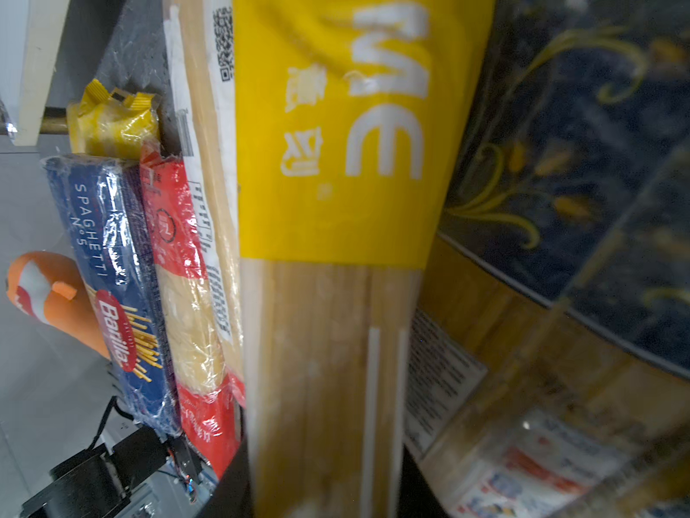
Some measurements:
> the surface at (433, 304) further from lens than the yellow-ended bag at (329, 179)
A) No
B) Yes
B
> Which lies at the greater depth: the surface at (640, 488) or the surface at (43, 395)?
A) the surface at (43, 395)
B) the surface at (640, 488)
A
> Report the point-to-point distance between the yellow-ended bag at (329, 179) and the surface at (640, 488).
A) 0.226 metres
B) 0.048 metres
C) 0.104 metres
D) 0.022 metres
C
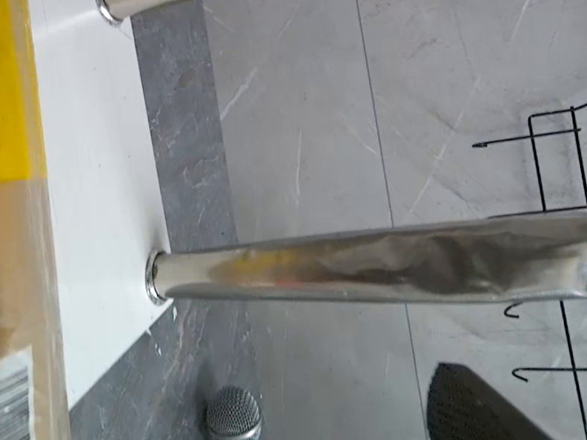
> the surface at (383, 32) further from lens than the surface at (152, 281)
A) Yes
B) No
A
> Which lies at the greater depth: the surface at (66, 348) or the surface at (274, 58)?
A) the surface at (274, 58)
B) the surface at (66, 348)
A
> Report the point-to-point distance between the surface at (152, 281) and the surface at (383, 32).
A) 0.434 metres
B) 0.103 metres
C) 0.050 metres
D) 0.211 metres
A
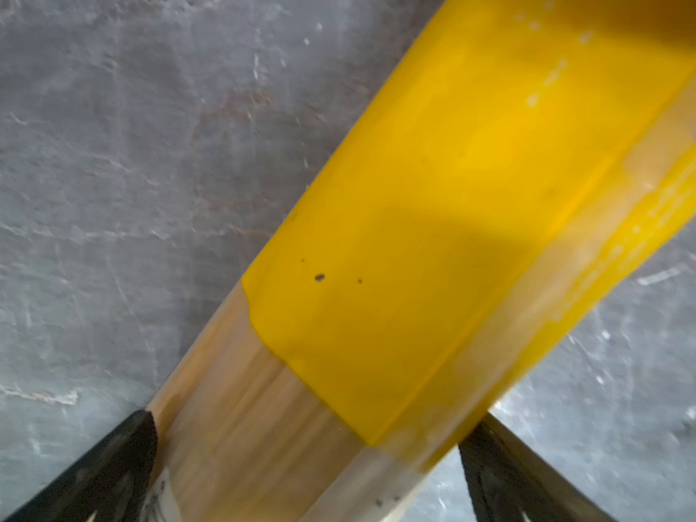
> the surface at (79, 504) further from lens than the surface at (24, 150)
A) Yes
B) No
B
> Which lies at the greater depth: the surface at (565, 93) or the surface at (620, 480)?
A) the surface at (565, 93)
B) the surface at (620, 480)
B
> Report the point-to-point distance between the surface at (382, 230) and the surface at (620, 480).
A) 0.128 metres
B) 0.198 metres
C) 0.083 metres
A
